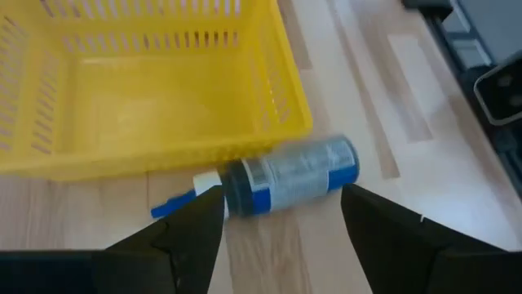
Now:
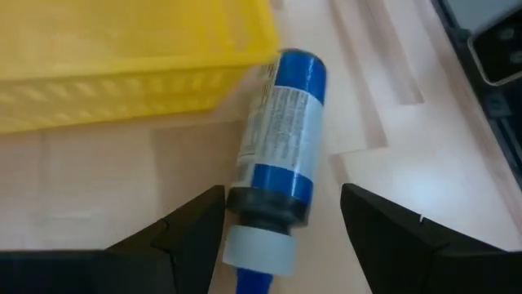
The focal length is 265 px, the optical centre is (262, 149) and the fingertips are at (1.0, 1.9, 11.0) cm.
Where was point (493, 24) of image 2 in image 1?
[493, 72]
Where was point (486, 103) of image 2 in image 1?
[494, 139]
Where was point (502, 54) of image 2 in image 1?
[503, 98]
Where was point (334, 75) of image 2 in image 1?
[352, 118]
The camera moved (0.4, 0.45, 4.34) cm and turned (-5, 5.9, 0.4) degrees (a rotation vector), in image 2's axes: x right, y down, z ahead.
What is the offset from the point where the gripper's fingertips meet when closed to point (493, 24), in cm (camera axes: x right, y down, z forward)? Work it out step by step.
Same point in image 1: (493, 72)
Lens distortion: small
With the camera's turn undone = (493, 72) rotated by (5, -5.9, -0.4) degrees = (454, 52)
Parallax in x = 454 - 493 = -39 px
Pixels from centre = 454 - 262 = 192 px
Depth = (focal length * move right - pixels from centre * move ahead) / parallax = (265 * 0.4 - 192 * 4.34) / (-39) = (106 - 833.28) / (-39) = -727.28 / (-39) = 18.6 cm
Right of the camera ~ 16.4 cm
Down from the camera ~ -8.9 cm
Offset = (right, down, depth) - fingertips = (16.4, -8.9, 18.6) - (1.0, 1.9, 11.0) = (15.4, -10.8, 7.6) cm
Would the fingertips close on that exact spot? no
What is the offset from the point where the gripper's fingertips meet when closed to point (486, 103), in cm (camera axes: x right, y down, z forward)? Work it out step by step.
Same point in image 1: (494, 139)
Lens distortion: small
With the camera's turn undone = (494, 139) rotated by (5, -5.9, -0.4) degrees = (451, 116)
Parallax in x = 451 - 486 = -35 px
Pixels from centre = 451 - 262 = 189 px
Depth = (focal length * move right - pixels from centre * move ahead) / parallax = (265 * 0.4 - 189 * 4.34) / (-35) = (106 - 820.26) / (-35) = -714.26 / (-35) = 20.4 cm
Right of the camera ~ 17.5 cm
Down from the camera ~ -3.6 cm
Offset = (right, down, depth) - fingertips = (17.5, -3.6, 20.4) - (1.0, 1.9, 11.0) = (16.5, -5.5, 9.4) cm
Would the fingertips close on that exact spot? no
